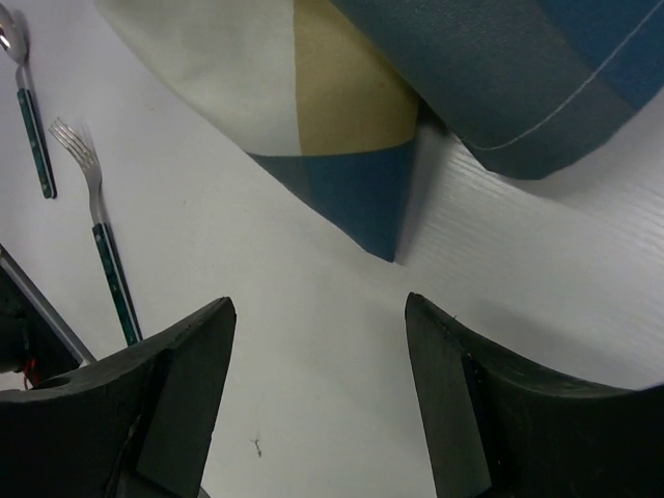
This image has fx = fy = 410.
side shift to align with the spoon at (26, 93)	296 millimeters to the left.
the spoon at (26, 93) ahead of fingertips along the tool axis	296 millimeters.
